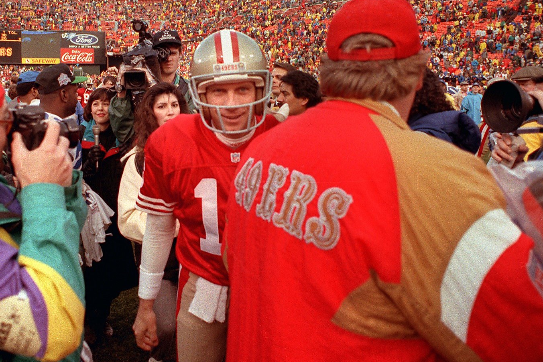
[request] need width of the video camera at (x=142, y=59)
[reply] Approximately 22 cm
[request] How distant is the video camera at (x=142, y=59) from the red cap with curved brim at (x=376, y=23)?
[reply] Approximately 155 cm
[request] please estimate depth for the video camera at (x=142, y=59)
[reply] Approximately 246 cm
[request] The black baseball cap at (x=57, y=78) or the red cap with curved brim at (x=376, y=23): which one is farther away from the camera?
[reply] The black baseball cap
